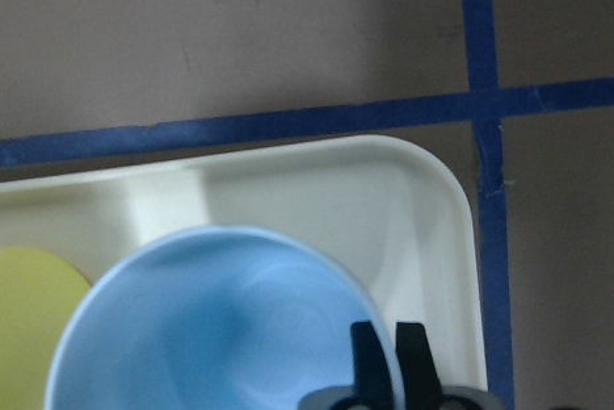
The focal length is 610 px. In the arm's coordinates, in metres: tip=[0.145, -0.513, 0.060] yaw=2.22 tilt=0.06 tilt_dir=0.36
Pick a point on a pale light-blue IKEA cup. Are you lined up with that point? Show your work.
Pale light-blue IKEA cup: at (219, 335)
Going straight down, the gripper lands at: (379, 268)
Gap right in the picture ≈ -0.053 m
Gap up in the picture ≈ -0.010 m
Picture right, in the arm's axes = (cos(yaw), sin(yaw)) = (cos(2.22), sin(2.22)) = (-0.605, 0.797)
Picture up, in the arm's axes = (-sin(yaw), cos(yaw)) = (-0.797, -0.605)
Move = gap right × picture right + gap up × picture up = -0.053 × (-0.605, 0.797) + (-0.010) × (-0.797, -0.605) = (0.040, -0.036) m
New position = tip + move = (0.145, -0.513) + (0.040, -0.036) = (0.185, -0.549) m
Distance to move = √(0.040² + (-0.036)²) = 0.054 m
Lined up (within 0.02 m)? 0.054 ≥ 0.02, so no
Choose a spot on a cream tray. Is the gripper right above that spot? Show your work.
Cream tray: at (311, 185)
Going straight down, the gripper lands at: (379, 268)
Gap right in the picture ≈ -0.023 m
Gap up in the picture ≈ 0.033 m
Picture right, in the arm's axes = (cos(yaw), sin(yaw)) = (cos(2.22), sin(2.22)) = (-0.605, 0.797)
Picture up, in the arm's axes = (-sin(yaw), cos(yaw)) = (-0.797, -0.605)
Move = gap right × picture right + gap up × picture up = -0.023 × (-0.605, 0.797) + 0.033 × (-0.797, -0.605) = (-0.012, -0.038) m
New position = tip + move = (0.145, -0.513) + (-0.012, -0.038) = (0.133, -0.551) m
Distance to move = √((-0.012)² + (-0.038)²) = 0.040 m
Lined up (within 0.02 m)? 0.040 ≥ 0.02, so no
